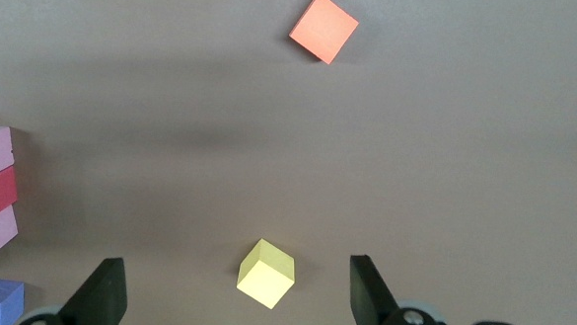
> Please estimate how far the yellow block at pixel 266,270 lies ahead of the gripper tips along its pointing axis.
36.5 cm.
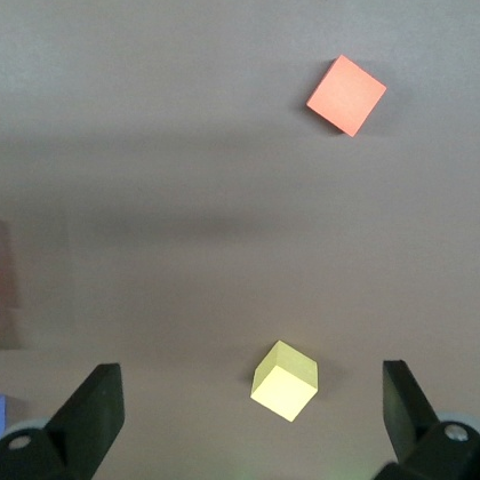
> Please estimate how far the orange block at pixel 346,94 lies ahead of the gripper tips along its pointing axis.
31.4 cm.
